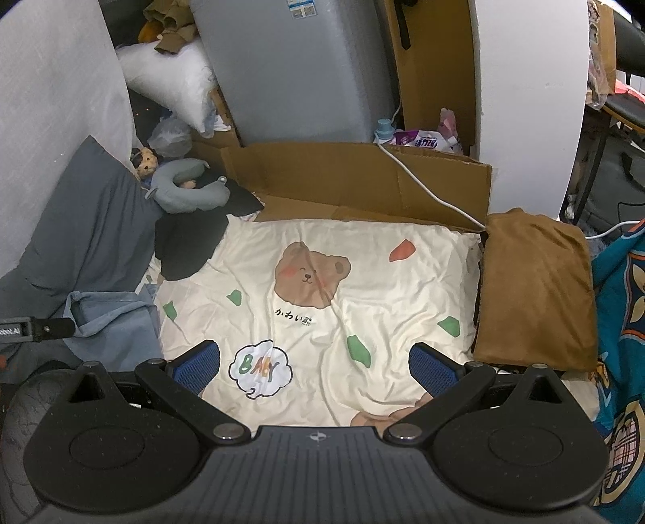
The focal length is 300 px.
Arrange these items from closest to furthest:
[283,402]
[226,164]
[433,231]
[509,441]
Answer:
[509,441]
[283,402]
[433,231]
[226,164]

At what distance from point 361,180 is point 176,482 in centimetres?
81.5

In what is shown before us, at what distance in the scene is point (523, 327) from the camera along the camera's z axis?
17.60 inches

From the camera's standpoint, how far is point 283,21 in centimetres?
54.3

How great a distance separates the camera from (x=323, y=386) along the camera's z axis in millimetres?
553

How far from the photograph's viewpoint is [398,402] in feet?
1.65

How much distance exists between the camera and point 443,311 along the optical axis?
0.59m

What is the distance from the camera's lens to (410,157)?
648mm

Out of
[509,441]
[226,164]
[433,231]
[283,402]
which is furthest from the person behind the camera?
[226,164]

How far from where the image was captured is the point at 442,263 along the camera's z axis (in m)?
0.67

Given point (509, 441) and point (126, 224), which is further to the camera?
point (126, 224)

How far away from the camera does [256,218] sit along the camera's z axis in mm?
957

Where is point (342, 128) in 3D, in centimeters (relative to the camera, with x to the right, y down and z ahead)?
(5.3, -40.2, 75.3)

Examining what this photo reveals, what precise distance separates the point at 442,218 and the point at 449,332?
0.31m

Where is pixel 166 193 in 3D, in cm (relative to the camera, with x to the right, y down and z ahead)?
(-49.5, -25.7, 83.0)

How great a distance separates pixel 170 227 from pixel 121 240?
0.17m

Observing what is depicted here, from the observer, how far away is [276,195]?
3.292ft

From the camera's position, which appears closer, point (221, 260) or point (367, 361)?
point (367, 361)

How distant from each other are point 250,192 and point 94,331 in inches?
28.14

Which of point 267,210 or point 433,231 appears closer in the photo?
point 433,231

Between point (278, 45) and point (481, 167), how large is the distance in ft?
1.93

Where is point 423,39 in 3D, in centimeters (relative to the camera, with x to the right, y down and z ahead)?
(28.4, -66.6, 61.6)

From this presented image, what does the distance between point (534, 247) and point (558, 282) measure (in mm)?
86
